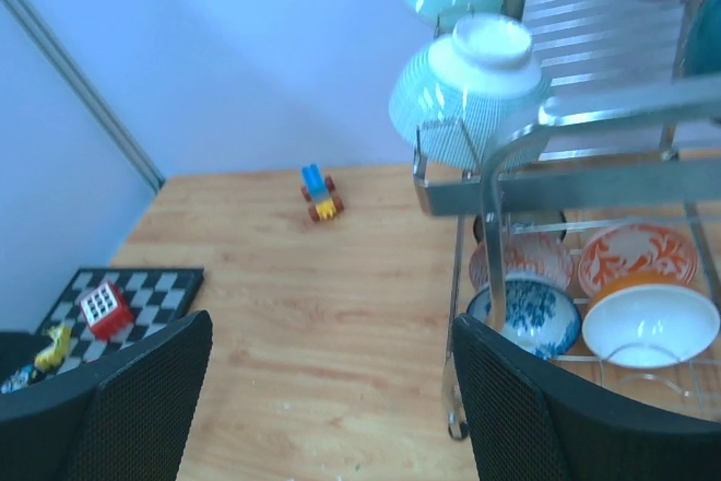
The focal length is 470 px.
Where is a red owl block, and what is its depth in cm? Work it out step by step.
Location: (106, 312)
Opposite edges: (87, 324), (122, 298)
Apparent size = sqrt((122 - 87)^2 + (324 - 298)^2) = 44 px
True size ≈ 7.0 cm
Distance from the camera = focal length * true size / apparent size = 470 * 7.0 / 44 = 74.8 cm
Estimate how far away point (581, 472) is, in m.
0.067
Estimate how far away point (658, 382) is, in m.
0.512
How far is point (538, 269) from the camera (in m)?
0.523
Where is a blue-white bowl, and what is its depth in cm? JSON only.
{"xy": [473, 81], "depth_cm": 27.5}
